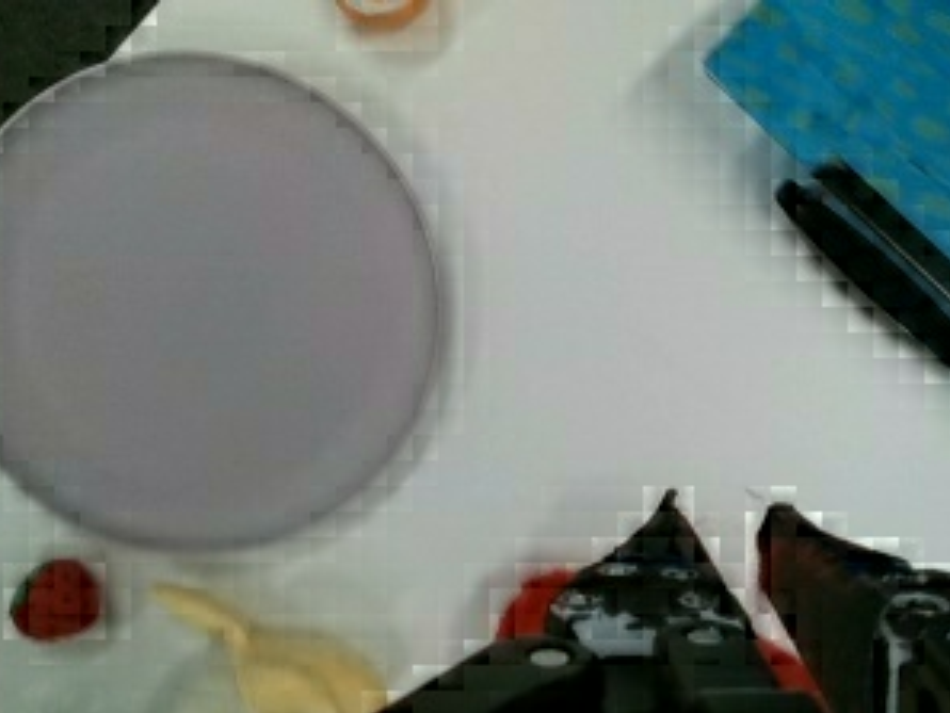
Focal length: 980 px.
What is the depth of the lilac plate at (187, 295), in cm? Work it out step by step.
Real span: about 24.6 cm
Edge pixels: (7, 123), (369, 484)
Apparent span = sqrt((369 - 7)^2 + (484 - 123)^2) = 511 px
Distance from the camera = focal length * real span / apparent span = 980 * 24.6 / 511 = 47.2 cm
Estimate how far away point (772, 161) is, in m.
0.500
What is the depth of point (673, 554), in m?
0.144
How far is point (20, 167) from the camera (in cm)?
47.6
